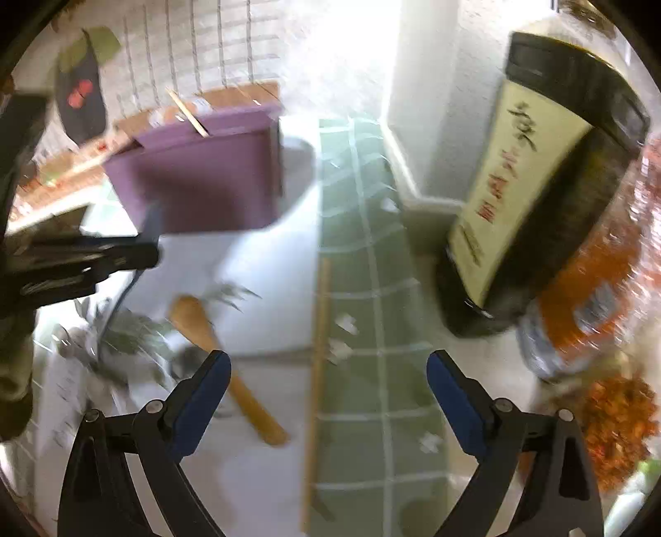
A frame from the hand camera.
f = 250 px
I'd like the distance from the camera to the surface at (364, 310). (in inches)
7.5 inches

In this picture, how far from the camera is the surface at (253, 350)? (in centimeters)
17.1 centimeters

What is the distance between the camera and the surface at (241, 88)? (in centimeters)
26.1 centimeters

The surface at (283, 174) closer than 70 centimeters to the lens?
Yes

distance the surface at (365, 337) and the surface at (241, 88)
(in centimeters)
34.8 centimeters

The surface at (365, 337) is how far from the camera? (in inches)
7.0 inches

